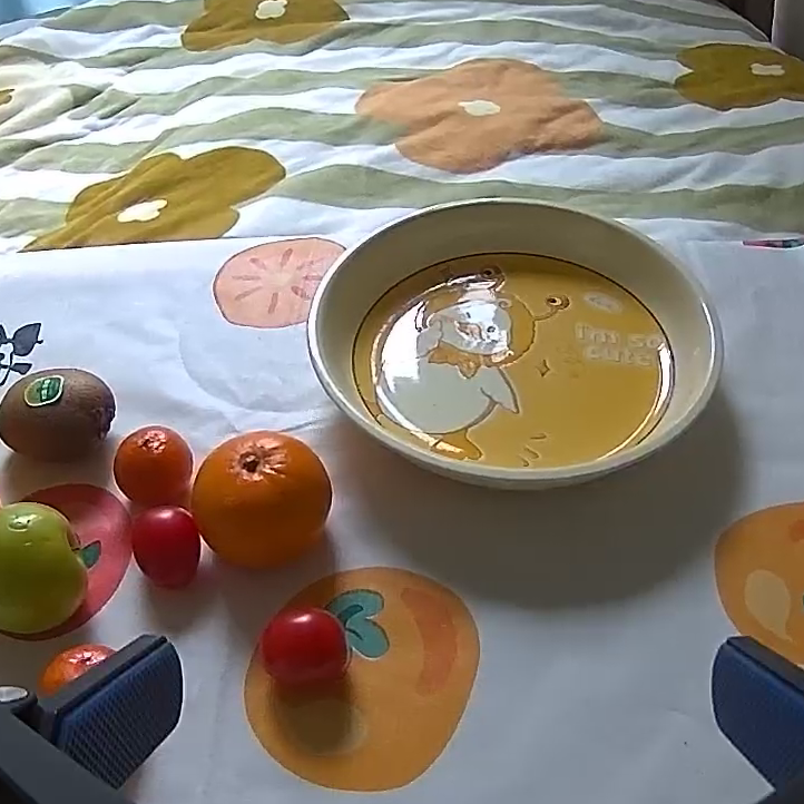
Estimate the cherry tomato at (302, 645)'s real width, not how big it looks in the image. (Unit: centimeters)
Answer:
3.4
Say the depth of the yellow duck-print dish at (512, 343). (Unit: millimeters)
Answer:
423
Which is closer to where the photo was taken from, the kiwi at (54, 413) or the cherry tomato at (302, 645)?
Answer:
cherry tomato
